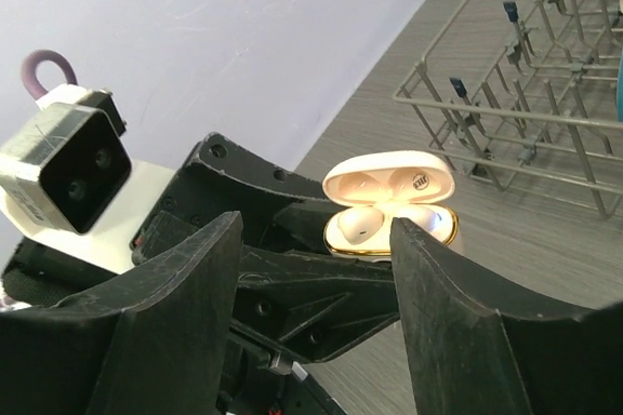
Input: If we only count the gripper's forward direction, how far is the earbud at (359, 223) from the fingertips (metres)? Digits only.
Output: 0.010
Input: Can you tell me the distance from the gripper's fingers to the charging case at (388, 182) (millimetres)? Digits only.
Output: 36
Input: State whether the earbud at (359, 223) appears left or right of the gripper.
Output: right
